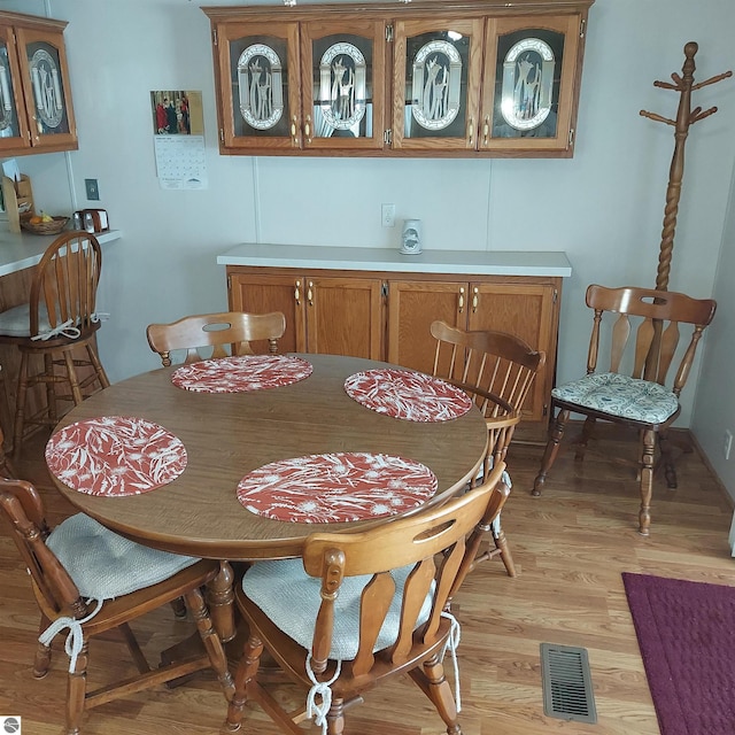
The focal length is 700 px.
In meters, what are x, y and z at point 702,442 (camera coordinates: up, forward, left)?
(-0.36, 3.35, -1.61)

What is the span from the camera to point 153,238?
3744 mm

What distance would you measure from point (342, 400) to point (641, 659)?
1183mm

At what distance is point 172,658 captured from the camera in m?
2.01

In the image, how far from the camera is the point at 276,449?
5.75 feet

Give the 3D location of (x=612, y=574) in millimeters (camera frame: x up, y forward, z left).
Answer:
(-732, 2459, -866)

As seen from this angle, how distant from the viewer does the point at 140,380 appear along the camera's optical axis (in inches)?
86.7

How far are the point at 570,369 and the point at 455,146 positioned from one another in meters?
1.28

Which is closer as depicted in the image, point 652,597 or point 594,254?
point 652,597

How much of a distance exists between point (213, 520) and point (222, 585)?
0.31 meters

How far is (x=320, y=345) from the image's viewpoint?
131 inches

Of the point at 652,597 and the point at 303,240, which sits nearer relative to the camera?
the point at 652,597

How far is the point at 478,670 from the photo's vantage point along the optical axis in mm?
2047

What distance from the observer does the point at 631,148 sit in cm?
322

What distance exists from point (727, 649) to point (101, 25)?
3760mm

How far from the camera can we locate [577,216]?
3.35 m

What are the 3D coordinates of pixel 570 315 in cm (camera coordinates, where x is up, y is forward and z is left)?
(26, 347, -101)

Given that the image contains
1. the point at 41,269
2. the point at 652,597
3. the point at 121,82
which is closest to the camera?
the point at 652,597

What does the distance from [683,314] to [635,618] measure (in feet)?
4.36

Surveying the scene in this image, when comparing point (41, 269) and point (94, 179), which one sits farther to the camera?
point (94, 179)

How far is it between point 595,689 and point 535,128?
221 centimetres

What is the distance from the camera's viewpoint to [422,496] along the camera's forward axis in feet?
5.04

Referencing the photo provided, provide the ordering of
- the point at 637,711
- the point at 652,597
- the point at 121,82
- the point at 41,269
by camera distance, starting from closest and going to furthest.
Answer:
1. the point at 637,711
2. the point at 652,597
3. the point at 41,269
4. the point at 121,82
